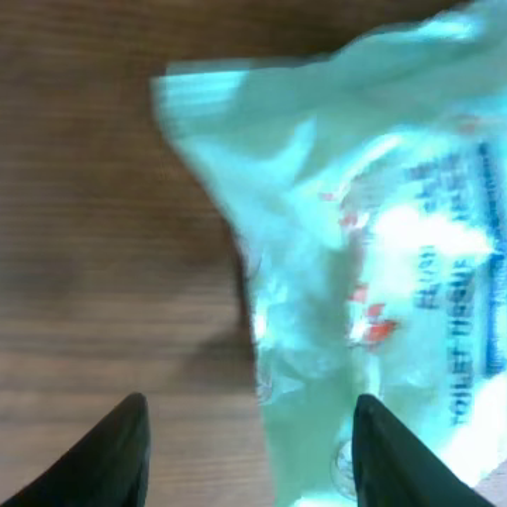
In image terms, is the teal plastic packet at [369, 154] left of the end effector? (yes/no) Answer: No
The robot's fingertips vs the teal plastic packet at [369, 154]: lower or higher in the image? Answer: Lower
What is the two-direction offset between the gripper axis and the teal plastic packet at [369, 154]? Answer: 0.021 meters right, then 0.054 meters up
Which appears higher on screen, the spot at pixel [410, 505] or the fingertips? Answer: The fingertips
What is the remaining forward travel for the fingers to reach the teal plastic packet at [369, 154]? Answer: About 0.005 meters
